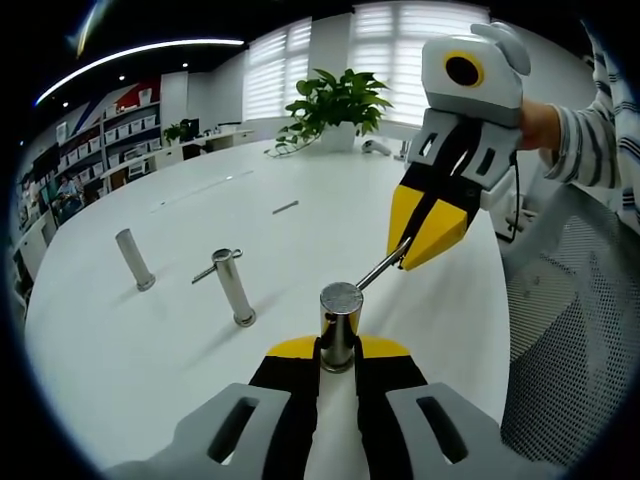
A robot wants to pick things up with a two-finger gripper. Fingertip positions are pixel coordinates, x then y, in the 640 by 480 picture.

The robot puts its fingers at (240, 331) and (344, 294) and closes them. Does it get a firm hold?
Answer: No

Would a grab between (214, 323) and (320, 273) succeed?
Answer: No

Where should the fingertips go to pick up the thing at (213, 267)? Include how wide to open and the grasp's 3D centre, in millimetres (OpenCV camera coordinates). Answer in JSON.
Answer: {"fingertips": [[197, 315], [253, 270]], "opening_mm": 55, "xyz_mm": [-74, 32, 129]}

